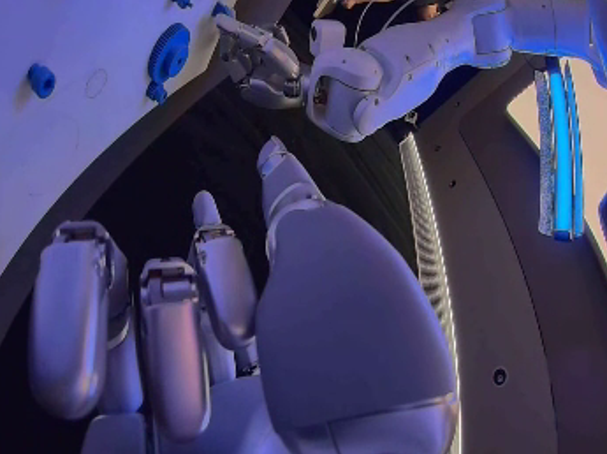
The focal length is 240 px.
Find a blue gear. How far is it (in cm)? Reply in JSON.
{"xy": [169, 55], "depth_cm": 21.3}
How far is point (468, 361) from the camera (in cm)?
100.2
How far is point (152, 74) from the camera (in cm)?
21.5
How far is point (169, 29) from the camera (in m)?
0.20
